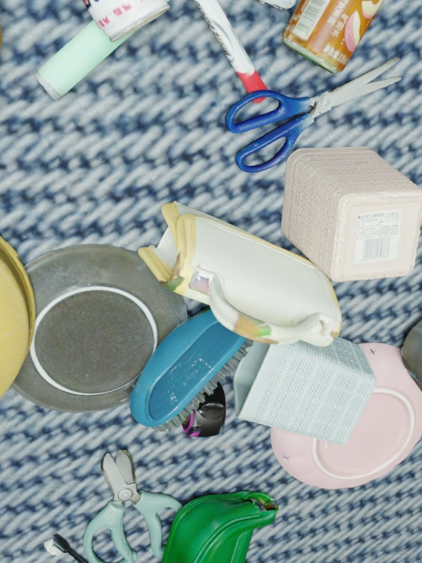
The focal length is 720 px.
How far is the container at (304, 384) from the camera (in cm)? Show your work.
Edge pixels: (232, 386), (375, 386)
True span parallel to the image plane ~ 13.7 cm
Apparent span = 375 - 232 = 143 px
Distance = focal length * true span / apparent span = 720 * 13.7 / 143 = 69.0 cm
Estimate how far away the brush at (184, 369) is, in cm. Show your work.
Edge pixels: (225, 327), (135, 420)
True span parallel to the image plane ~ 11.8 cm
Apparent span = sqrt((225 - 135)**2 + (420 - 327)**2) = 129 px
Distance = focal length * true span / apparent span = 720 * 11.8 / 129 = 65.9 cm
